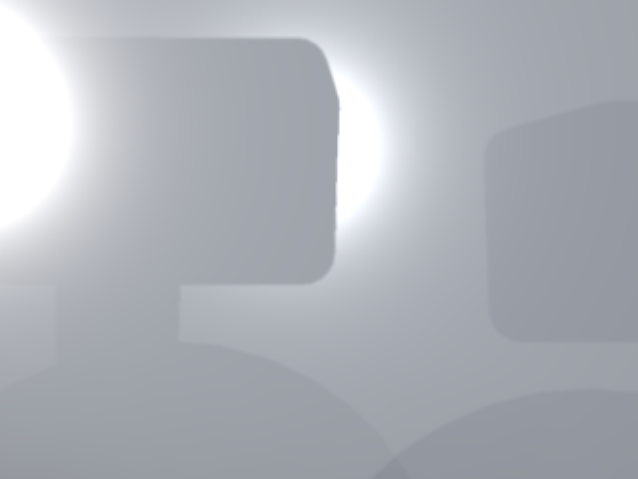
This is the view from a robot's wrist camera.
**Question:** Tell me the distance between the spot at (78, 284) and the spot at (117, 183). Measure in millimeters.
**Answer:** They're about 15 mm apart.

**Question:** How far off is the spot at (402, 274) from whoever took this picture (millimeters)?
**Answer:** 109 mm or so.

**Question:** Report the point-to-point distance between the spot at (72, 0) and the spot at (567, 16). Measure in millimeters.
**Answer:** roughly 65 mm

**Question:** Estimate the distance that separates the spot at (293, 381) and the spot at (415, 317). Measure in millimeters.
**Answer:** The distance is about 20 mm.

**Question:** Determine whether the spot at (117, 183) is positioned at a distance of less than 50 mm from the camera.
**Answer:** No

